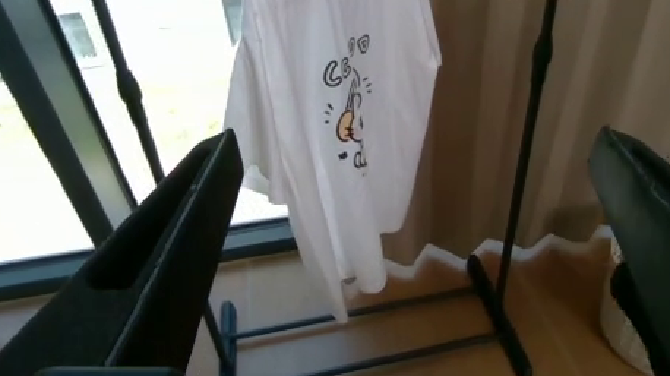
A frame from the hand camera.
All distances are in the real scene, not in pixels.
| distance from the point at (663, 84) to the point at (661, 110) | 0.1 m |
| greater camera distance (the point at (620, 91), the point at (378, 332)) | The point at (378, 332) |
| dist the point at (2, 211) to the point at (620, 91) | 1.8 m |
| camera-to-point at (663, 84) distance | 1.2 m |
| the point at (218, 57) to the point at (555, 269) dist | 1.2 m |
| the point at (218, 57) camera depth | 1.3 m |
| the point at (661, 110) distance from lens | 1.2 m |
